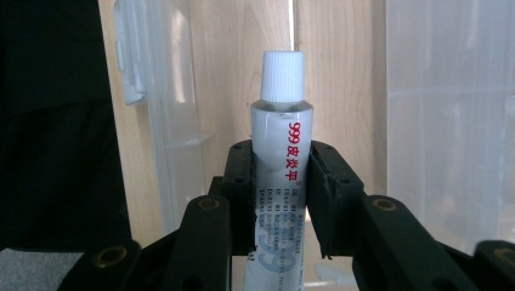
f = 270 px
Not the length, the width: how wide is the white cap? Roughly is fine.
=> roughly 14 millimetres
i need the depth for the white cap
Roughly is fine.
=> 88 millimetres or so.
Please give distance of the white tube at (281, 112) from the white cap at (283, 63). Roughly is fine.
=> Straight line: 16 millimetres.
